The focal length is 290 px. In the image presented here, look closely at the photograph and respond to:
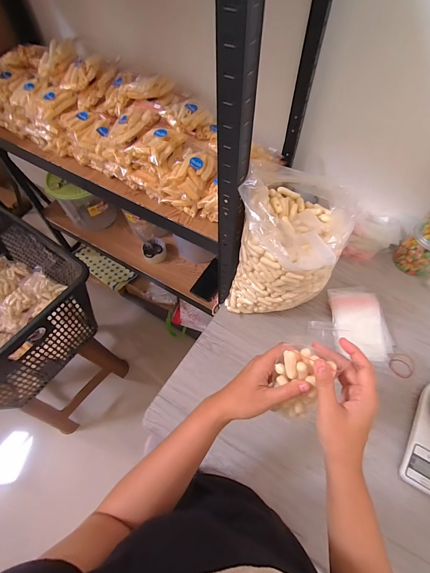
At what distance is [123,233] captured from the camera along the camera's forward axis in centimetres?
123.2

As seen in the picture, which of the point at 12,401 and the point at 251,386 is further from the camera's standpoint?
the point at 12,401

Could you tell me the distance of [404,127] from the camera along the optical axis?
601 millimetres

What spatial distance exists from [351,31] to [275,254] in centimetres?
43.6

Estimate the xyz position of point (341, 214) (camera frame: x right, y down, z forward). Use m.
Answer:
(0.202, -0.116, 0.465)

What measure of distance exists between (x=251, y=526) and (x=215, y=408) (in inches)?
5.04

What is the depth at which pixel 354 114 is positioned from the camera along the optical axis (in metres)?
0.627

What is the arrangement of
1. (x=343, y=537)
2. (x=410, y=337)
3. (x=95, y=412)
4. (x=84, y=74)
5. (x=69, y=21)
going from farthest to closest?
(x=95, y=412) → (x=69, y=21) → (x=84, y=74) → (x=410, y=337) → (x=343, y=537)

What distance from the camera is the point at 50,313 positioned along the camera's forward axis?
65.2cm

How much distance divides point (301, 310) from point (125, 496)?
0.479 m

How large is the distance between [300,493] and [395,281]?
1.731 feet

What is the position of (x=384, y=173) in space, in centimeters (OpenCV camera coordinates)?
(39.8, -26.4, 68.3)

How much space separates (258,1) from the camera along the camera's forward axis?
309 millimetres

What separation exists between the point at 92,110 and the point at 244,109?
0.575 metres

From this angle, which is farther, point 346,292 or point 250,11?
point 346,292

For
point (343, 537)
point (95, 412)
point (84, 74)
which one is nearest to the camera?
point (343, 537)

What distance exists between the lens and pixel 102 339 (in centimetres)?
162.1

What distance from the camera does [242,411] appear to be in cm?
33.5

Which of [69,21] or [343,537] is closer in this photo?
[343,537]

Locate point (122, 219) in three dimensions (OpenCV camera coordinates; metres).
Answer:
(-0.397, -0.287, 1.229)

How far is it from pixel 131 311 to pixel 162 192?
3.362ft

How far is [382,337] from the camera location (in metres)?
0.604

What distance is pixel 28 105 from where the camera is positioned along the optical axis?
2.528 feet
